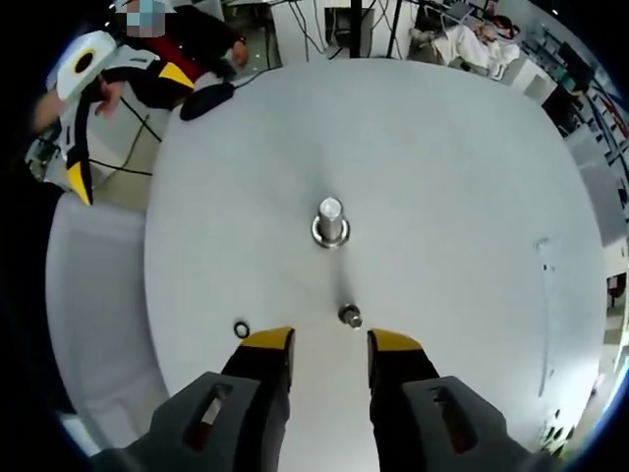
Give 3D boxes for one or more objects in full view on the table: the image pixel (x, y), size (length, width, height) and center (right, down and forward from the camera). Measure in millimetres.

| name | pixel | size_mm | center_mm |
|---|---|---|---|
| silver metal bolt | [350, 315] | [18, 12, 61] | [29, 64, 160] |
| silver metal bolt | [330, 229] | [34, 27, 68] | [13, -7, 177] |

